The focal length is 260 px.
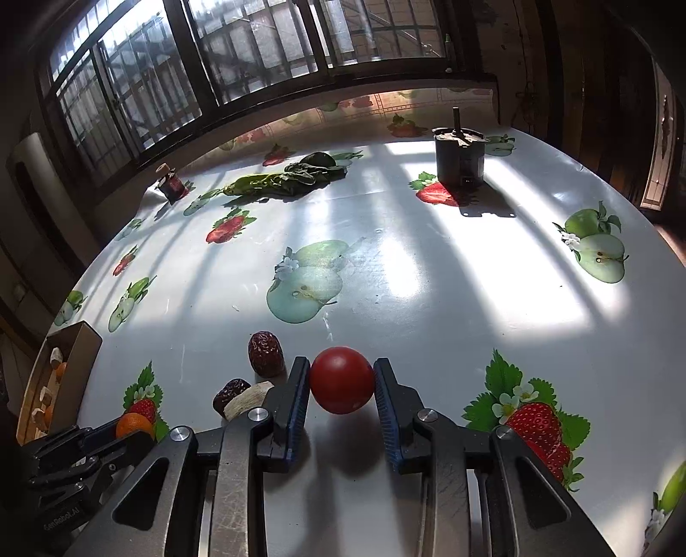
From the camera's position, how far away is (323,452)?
0.12 m

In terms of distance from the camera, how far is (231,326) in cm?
19.4

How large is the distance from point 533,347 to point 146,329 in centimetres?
33.0

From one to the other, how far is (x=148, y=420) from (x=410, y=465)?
0.20 metres

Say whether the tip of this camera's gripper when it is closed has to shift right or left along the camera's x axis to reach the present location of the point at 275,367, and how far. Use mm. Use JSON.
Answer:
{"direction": "left", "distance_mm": 39}

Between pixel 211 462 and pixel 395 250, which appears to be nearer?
pixel 211 462

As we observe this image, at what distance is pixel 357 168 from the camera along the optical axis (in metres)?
0.34

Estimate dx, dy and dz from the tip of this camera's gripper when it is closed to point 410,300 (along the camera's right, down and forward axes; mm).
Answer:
(47, -33, 42)

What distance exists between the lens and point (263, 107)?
93.6 centimetres

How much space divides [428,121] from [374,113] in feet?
0.36

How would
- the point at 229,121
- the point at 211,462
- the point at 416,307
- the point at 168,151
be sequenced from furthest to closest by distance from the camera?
the point at 168,151 → the point at 229,121 → the point at 416,307 → the point at 211,462

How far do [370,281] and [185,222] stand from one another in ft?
1.19

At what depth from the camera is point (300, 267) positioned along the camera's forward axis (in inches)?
8.73

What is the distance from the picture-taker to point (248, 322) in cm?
19.2

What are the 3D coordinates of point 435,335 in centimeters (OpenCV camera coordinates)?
(5.8, 2.4, 15.0)

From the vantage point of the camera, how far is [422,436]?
72 mm

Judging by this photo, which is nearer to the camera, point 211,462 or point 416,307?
point 211,462

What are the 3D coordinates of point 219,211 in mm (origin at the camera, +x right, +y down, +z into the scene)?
(-185, -132, 365)

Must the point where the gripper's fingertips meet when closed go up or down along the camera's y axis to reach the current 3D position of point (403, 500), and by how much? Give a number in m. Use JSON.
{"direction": "down", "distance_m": 0.060}

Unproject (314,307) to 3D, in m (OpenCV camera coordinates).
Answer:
(-0.018, 0.008, 0.188)

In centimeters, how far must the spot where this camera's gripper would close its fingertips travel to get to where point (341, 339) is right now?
3.7

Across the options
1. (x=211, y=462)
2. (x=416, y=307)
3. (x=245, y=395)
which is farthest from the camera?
(x=416, y=307)

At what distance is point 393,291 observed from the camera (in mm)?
181

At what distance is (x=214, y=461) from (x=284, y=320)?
129mm

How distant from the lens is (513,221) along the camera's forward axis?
7.90 inches

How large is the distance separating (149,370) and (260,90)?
1.34 metres

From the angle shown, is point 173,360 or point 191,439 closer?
point 191,439
